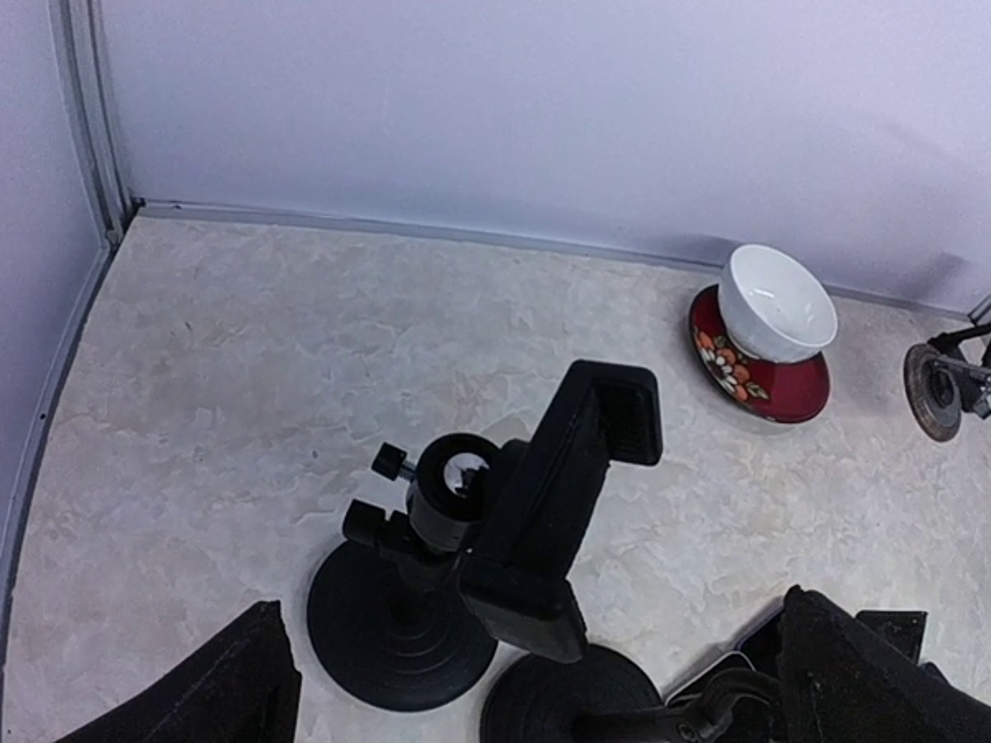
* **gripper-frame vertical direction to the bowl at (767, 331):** down
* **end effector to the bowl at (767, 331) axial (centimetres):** 35
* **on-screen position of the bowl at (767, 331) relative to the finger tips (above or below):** above
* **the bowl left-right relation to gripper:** right
